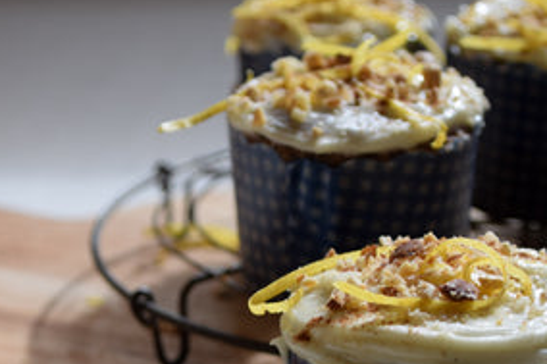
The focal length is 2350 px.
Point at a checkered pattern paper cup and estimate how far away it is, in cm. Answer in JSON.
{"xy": [343, 201], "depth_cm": 57.2}
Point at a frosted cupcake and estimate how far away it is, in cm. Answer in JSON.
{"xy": [347, 155], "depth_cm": 56.5}
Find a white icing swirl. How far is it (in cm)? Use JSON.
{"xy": [357, 112], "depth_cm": 57.2}
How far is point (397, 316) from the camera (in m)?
0.492
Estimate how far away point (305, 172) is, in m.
0.571
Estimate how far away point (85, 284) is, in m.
0.663
